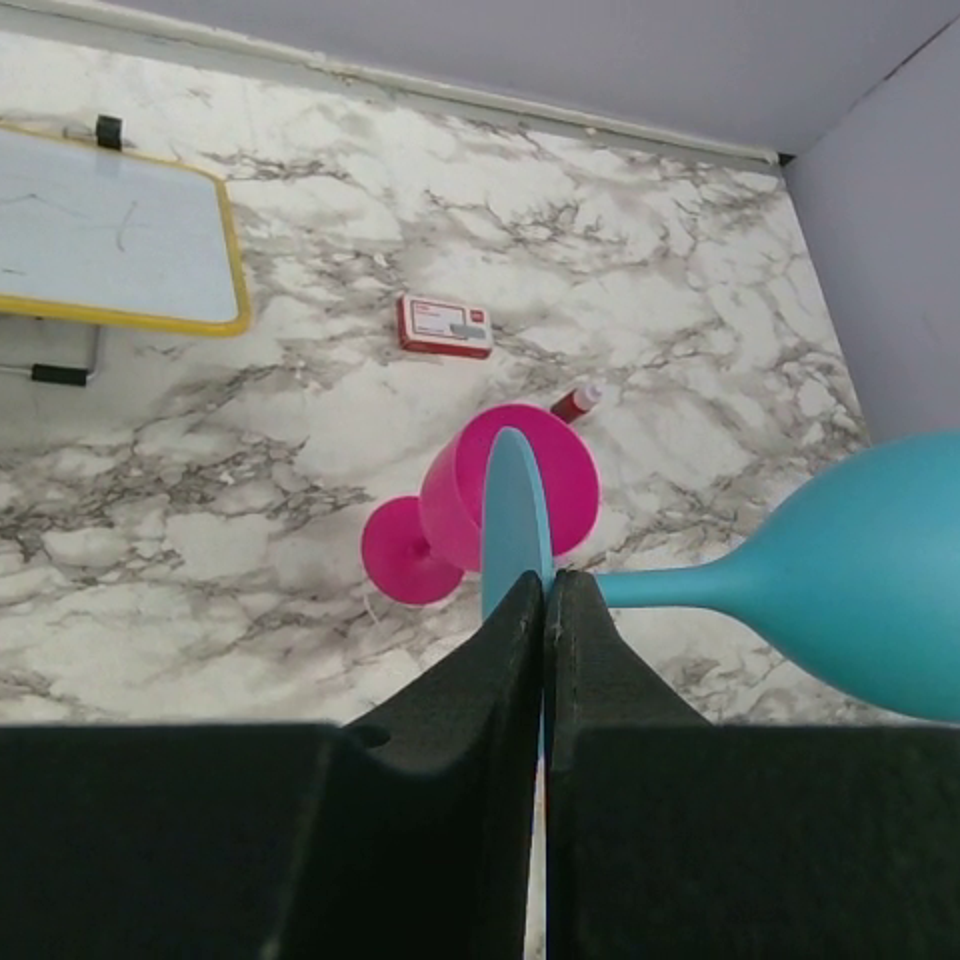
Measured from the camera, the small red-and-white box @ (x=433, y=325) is 57.3 centimetres away.
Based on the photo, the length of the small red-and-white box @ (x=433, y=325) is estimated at 7.0 centimetres.
